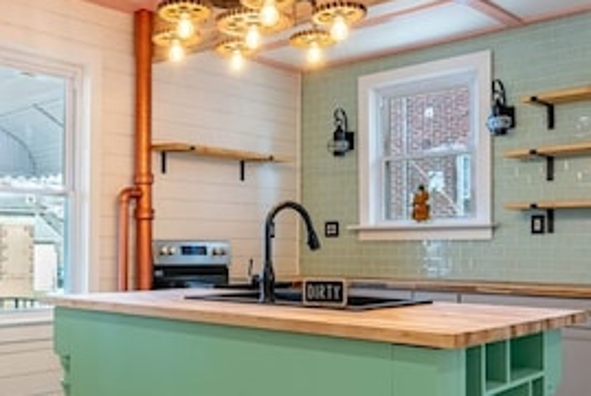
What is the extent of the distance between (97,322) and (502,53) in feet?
11.3

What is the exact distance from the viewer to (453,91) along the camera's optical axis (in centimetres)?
546

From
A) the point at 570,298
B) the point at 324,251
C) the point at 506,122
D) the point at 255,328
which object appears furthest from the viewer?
the point at 324,251

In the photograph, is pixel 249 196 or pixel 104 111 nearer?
pixel 104 111

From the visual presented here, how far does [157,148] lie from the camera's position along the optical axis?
4801 mm

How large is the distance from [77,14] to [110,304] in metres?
2.42

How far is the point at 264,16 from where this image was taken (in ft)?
8.41

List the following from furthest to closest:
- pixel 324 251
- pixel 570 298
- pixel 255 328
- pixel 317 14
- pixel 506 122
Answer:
pixel 324 251, pixel 506 122, pixel 570 298, pixel 317 14, pixel 255 328

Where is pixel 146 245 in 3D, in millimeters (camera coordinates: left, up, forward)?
(966, -303, 4548)

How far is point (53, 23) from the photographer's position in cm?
428

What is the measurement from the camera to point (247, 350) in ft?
7.55

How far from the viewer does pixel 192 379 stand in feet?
8.06

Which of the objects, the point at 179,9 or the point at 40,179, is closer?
the point at 179,9

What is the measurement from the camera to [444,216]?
5.42 meters

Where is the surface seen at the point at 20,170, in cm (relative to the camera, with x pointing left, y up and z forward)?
(166, 17, 420)

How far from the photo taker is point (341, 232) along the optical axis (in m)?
5.86

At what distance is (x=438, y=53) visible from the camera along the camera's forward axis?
5410 mm

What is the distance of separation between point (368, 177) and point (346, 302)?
3.36 meters

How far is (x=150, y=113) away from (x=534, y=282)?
272cm

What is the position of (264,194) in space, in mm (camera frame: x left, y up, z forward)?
(264, 20, 5794)

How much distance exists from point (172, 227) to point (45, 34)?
1539 millimetres

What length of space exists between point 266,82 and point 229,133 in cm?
63
